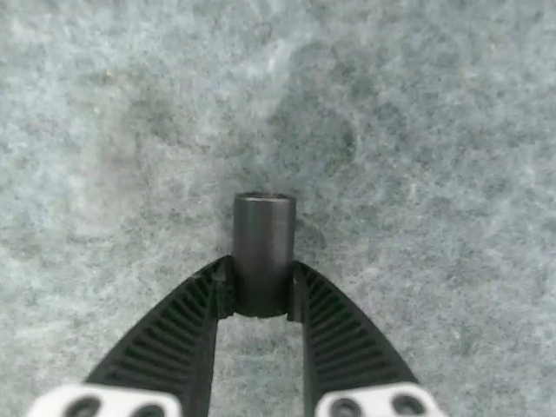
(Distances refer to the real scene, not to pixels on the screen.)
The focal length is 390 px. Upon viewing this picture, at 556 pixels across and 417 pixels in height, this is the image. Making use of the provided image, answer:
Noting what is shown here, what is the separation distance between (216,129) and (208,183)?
0.058 ft

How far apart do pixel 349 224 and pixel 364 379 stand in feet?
0.183

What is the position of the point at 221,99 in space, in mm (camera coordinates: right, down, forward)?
(-20, -34, 121)

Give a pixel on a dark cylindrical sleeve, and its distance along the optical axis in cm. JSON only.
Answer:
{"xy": [264, 232], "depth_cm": 11.4}

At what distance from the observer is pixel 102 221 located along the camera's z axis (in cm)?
13.0

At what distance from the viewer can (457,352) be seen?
138 millimetres

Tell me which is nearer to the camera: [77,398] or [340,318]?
[77,398]

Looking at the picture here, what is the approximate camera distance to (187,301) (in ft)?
0.346

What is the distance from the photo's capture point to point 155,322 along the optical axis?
0.313ft

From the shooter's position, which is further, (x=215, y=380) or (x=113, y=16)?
(x=215, y=380)

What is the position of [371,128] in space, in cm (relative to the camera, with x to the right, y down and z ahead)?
(2.6, -2.5, 12.1)

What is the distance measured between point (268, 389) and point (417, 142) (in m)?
0.100

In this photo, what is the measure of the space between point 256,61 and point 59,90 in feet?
0.202

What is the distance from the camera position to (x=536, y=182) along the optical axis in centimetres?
12.4

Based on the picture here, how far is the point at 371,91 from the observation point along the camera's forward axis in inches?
4.69

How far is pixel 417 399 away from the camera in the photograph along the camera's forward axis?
0.243ft

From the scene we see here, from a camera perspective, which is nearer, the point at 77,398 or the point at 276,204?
the point at 77,398

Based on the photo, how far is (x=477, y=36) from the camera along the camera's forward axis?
0.115 m
